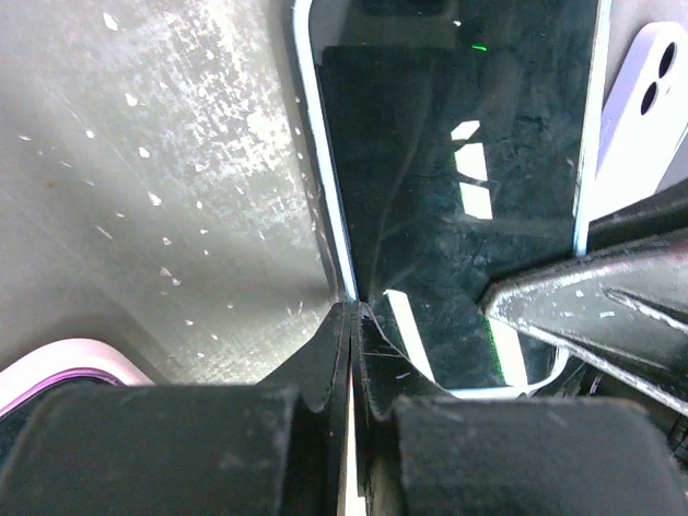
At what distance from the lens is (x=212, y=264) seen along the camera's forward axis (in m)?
0.122

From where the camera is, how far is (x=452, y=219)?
0.130 m

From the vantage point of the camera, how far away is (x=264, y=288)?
13.5cm

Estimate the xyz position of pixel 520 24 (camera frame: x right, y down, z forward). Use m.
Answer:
(0.043, -0.057, 0.103)

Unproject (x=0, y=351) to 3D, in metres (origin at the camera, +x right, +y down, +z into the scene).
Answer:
(-0.081, 0.022, 0.101)

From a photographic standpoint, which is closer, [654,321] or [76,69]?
[76,69]

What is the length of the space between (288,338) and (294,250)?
33 millimetres

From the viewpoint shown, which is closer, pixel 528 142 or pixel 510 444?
pixel 510 444

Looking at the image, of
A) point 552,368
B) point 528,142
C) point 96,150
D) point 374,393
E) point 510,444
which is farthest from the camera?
point 552,368

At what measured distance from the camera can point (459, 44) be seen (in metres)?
0.106

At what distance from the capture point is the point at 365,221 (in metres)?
0.133

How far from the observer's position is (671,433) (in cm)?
26.4

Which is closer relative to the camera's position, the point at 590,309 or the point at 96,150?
the point at 96,150

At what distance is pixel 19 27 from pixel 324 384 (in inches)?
3.49

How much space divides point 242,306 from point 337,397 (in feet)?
0.217

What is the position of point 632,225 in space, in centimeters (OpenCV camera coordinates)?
(9.1, -1.0, 13.2)

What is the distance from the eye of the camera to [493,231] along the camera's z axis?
0.131 meters

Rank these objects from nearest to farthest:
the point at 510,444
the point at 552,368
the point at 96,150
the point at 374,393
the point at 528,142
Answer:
the point at 510,444 → the point at 374,393 → the point at 96,150 → the point at 528,142 → the point at 552,368

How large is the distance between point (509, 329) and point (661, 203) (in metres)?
0.062

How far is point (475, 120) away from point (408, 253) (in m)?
0.044

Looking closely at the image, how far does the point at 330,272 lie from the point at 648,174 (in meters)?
0.206

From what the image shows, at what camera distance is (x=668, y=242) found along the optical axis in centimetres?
12.1

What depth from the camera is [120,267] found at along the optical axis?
108 millimetres
